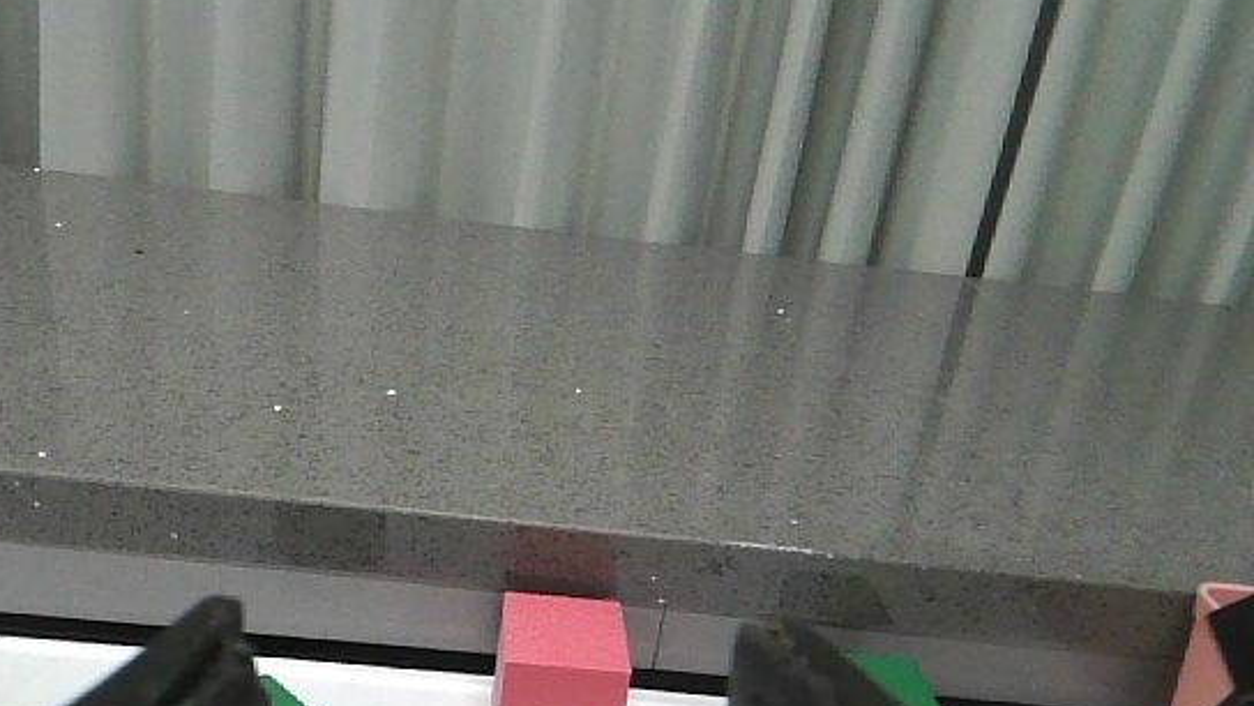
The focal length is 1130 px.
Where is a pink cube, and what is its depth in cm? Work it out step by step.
Position in the image: (565, 647)
Endpoints: (497, 678), (628, 689)
Apparent size = √((628 − 497)² + (689 − 678)²) = 131 px
Physical size ≈ 6.1 cm
Depth = focal length × physical size / apparent size = 1130 × 6.1 / 131 = 52.6 cm
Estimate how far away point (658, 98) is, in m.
1.112
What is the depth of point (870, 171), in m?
1.146
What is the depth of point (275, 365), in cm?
72.7
